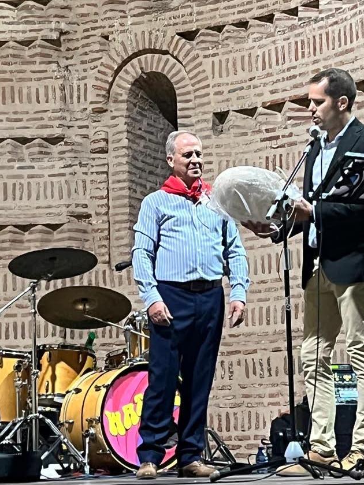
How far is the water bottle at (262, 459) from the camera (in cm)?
910.9
